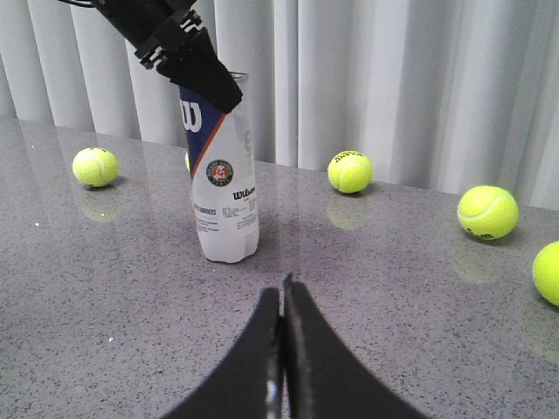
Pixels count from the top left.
* **the surface at x=448, y=268 or the surface at x=299, y=377 farther away:** The surface at x=448, y=268
* **depth of the surface at x=238, y=88:** 16 in
* **the surface at x=86, y=407 vs the surface at x=350, y=102 closest:** The surface at x=86, y=407
* **camera range to the surface at x=170, y=289:** 18 in
* **spatial distance the surface at x=350, y=102 to the surface at x=238, y=88:** 14 in
